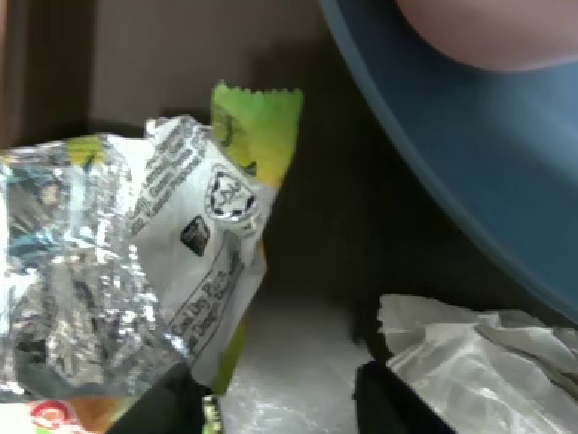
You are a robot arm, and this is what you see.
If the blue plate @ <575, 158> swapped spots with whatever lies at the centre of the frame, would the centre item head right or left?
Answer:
Right.
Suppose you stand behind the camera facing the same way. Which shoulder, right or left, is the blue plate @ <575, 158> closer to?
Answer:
Right.
